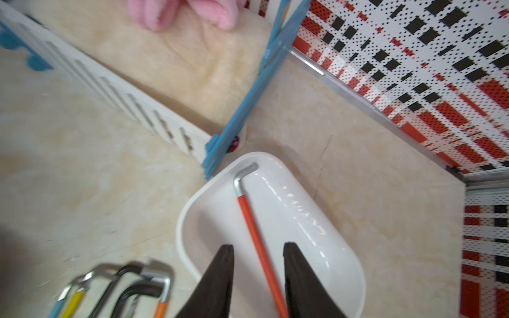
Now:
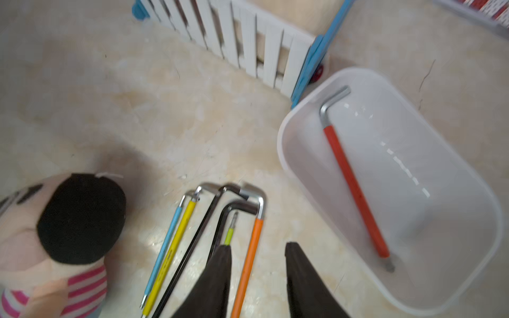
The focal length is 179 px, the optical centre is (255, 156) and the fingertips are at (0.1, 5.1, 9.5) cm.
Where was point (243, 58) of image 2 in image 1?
[156, 129]
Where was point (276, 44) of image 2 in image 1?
[178, 132]
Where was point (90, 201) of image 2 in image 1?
out of view
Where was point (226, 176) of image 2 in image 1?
[129, 253]
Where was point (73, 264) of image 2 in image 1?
out of view
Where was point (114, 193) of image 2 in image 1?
out of view
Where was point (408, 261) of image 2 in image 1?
out of view
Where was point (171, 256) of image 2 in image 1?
out of view
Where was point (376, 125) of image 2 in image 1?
[283, 195]
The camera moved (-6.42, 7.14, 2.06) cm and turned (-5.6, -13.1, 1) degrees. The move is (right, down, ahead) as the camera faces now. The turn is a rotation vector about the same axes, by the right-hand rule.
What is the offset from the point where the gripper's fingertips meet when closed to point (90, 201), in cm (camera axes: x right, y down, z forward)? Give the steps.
Match in image 1: out of view, so can't triangulate
Depth ≈ 17.3 cm
Right of the camera ≈ -16.1 cm
Down from the camera ≈ 4.1 cm
From the fingertips = (right, down, depth) − fingertips = (-16.1, 4.1, 17.3) − (0.1, 5.1, 9.5) = (-16.2, -1.0, 7.8) cm
Is that point where the fingertips would close? no
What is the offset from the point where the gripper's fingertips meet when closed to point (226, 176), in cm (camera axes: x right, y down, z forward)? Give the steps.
Match in image 1: (129, 253)
Lens distortion: small, but non-square pixels can throw off triangulation
Depth ≈ 26.1 cm
Right of the camera ≈ -4.2 cm
Down from the camera ≈ 2.7 cm
From the fingertips = (right, down, depth) − fingertips = (-4.2, 2.7, 26.1) − (0.1, 5.1, 9.5) = (-4.3, -2.4, 16.6) cm
Is that point where the fingertips would close? no
